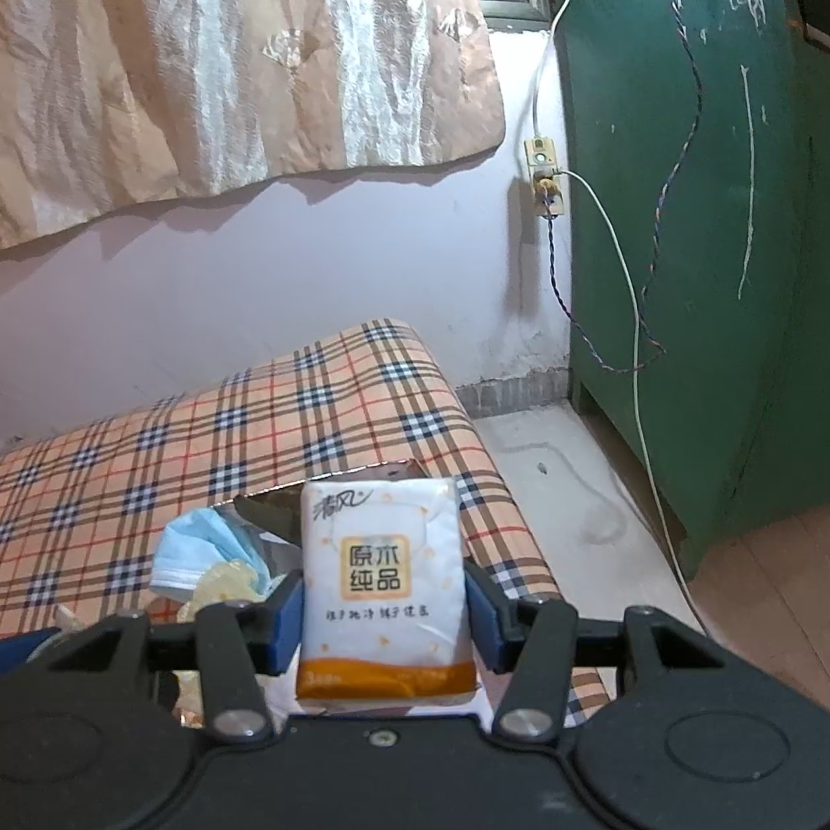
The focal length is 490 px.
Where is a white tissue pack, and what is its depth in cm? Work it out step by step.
Pixel: (385, 611)
Opposite edges: (305, 590), (464, 590)
Size in pixels = 464 - 305 = 159 px
Real size ≈ 4.3 cm
Depth = focal length * real size / size in pixels = 490 * 4.3 / 159 = 13.3 cm
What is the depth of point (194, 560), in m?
0.32
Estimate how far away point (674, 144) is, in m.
0.50
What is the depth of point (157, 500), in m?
0.45
